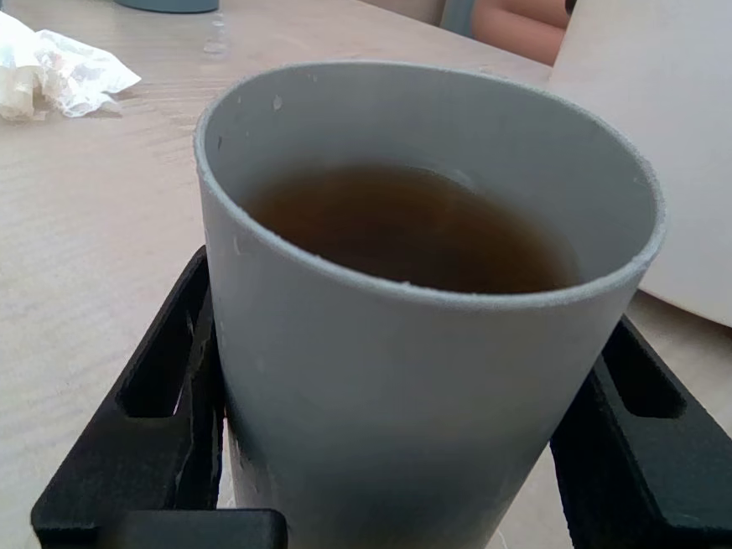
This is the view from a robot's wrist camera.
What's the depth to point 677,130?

243 mm from the camera.

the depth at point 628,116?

That's 256 mm.

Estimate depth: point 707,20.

I'd say 227 mm.

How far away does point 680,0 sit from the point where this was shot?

Close to 232 mm.

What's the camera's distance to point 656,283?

That's 259 mm.

